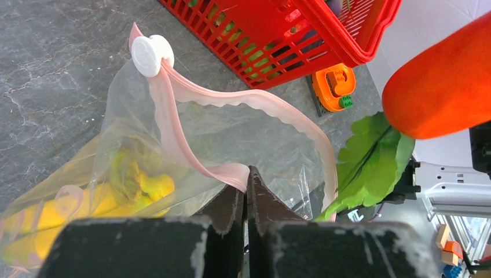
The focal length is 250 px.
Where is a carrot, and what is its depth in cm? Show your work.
Location: (437, 90)
Edges: (428, 48), (475, 125)
Apparent size = sqrt((475 - 428)^2 + (125 - 48)^2) = 90 px
Real size: about 4.3 cm
Depth = focal length * real size / apparent size = 250 * 4.3 / 90 = 11.9 cm
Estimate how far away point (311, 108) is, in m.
0.580
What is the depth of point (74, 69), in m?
0.346
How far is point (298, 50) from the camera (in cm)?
34.4
